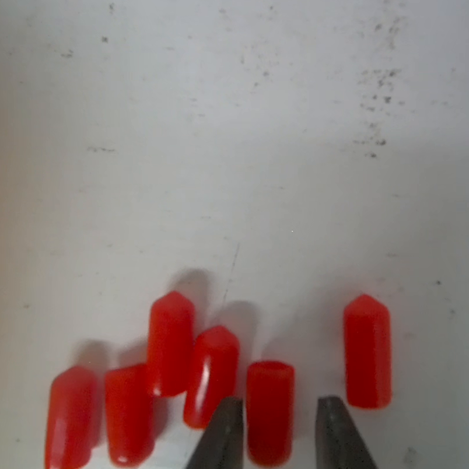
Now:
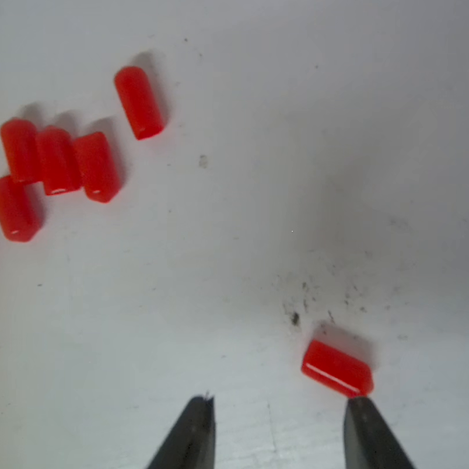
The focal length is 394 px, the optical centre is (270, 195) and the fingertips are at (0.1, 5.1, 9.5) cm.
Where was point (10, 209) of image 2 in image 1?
[127, 419]
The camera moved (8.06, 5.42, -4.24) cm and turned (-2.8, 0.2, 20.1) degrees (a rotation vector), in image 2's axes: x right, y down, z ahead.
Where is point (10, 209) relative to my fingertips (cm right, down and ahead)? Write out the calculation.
Same point in image 1: (127, 419)
Lens distortion: small
Corrected for the turn = (127, 419) rotated by (2.8, -0.2, -20.1) degrees = (210, 429)
Disparity in y = 429 - 209 = 220 px
Pixels from centre = 429 - 195 = 234 px
Depth = (focal length * move down - pixels from centre * move ahead) / disparity = (394 * 5.42 - 234 * (-4.24)) / 220 = (2135.48 - (-992.16)) / 220 = 3127.64 / 220 = 14.2 cm
Right of the camera = (x - centre x) * depth / focal length = (10 - 270) * 14.2 / 394 = -9.4 cm
Down from the camera = (y - centre y) * depth / focal length = (209 - 195) * 14.2 / 394 = 0.5 cm
Offset = (right, down, depth) - fingertips = (-9.4, 0.5, 14.2) - (0.1, 5.1, 9.5) = (-9.5, -4.6, 4.7) cm
Between the fingers? no
